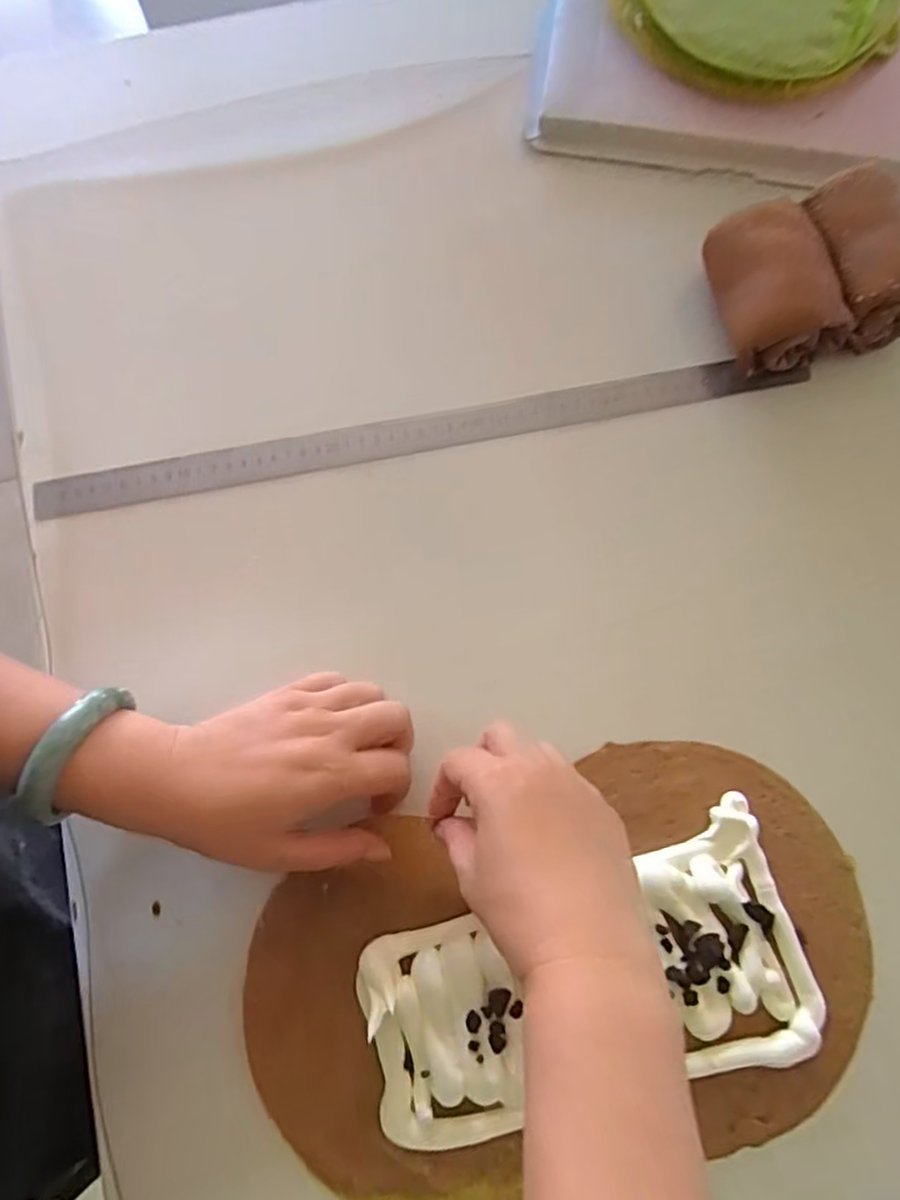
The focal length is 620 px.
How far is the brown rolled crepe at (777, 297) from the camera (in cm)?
42.2
